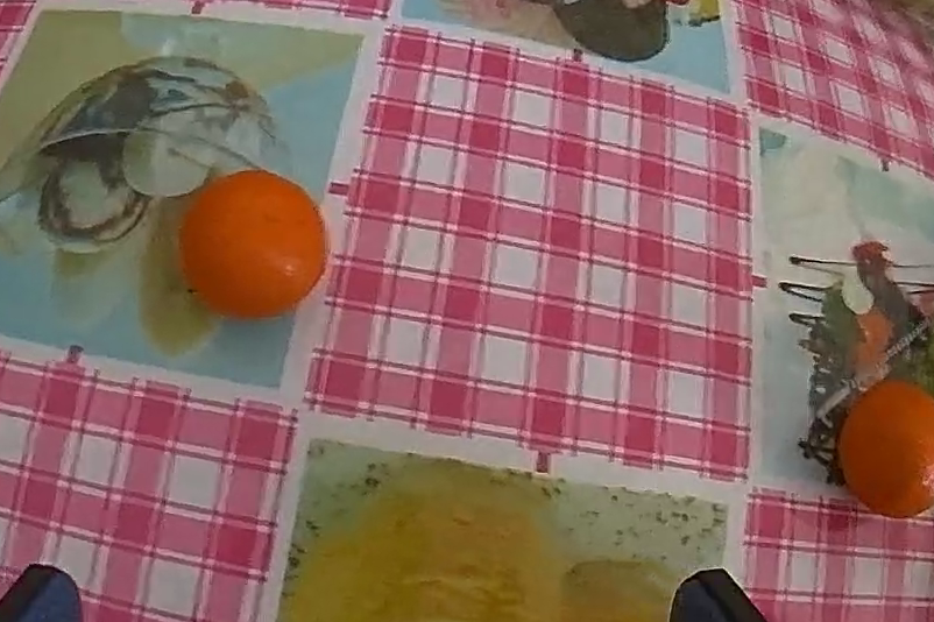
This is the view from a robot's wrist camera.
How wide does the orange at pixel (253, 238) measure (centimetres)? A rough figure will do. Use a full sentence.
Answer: To fit around the orange at pixel (253, 238), the fingers should spread 3cm.
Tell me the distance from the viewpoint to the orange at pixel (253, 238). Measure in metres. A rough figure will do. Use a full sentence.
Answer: Relative to the camera, the orange at pixel (253, 238) sits at a depth of 0.16m.
